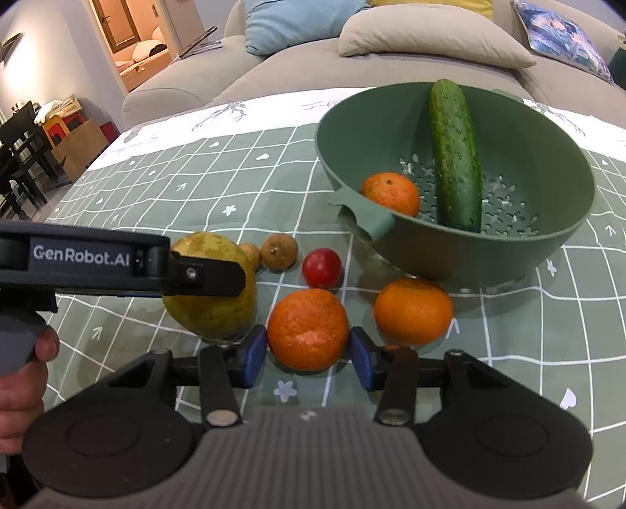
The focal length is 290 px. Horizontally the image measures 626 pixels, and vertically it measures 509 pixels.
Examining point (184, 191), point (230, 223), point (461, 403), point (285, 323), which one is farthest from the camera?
point (184, 191)

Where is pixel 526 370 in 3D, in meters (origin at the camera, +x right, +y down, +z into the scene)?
(0.131, 0.064, 0.132)

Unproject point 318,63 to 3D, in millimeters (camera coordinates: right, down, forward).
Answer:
(22, -449, 548)

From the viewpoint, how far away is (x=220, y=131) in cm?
41.6

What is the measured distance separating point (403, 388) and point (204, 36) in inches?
41.96

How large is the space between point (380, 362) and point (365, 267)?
0.112m

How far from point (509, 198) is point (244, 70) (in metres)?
0.819

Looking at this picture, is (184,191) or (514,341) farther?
(184,191)

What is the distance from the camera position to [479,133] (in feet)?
0.721

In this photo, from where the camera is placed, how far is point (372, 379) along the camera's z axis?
9.8cm

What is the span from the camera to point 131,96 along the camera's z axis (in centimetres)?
62.0

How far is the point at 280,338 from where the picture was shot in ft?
0.448

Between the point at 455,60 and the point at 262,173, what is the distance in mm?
535

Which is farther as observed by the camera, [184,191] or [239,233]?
[184,191]

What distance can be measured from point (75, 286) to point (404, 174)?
26.7cm

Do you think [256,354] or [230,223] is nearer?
[256,354]

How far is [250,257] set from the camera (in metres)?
0.204

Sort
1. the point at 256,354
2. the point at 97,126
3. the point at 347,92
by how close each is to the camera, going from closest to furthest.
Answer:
1. the point at 256,354
2. the point at 347,92
3. the point at 97,126

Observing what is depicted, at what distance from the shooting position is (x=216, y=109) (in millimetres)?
500

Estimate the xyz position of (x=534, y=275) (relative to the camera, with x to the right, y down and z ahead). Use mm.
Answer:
(157, 8, 160)

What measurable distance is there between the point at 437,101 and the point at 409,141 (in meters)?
0.056

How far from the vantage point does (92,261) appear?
0.237 feet

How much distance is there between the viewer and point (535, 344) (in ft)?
0.456
